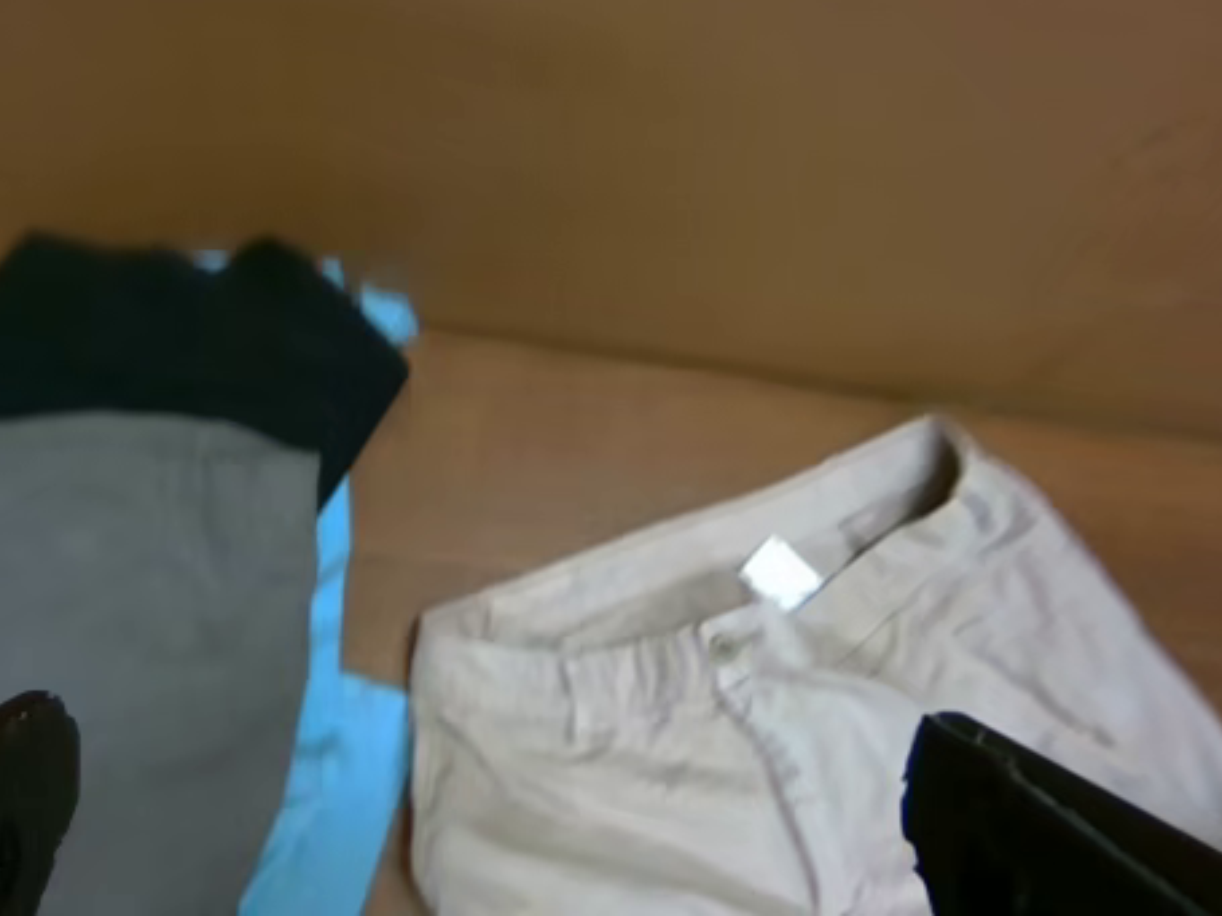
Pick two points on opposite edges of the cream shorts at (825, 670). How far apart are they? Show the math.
Actual span ~ 48.4 cm
Opposite edges: (414, 690), (1165, 654)
Span in pixels = sqrt((1165 - 414)**2 + (690 - 654)**2) = 752 px
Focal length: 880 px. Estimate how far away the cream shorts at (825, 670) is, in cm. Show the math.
Depth = focal length * actual span / span in pixels = 880 * 48.4 / 752 = 56.6 cm
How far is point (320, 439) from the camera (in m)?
0.530
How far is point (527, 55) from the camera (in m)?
0.397
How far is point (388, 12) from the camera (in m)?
0.383
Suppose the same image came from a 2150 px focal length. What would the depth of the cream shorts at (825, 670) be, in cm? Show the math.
Depth = focal length * actual span / span in pixels = 2150 * 48.4 / 752 = 138.4 cm
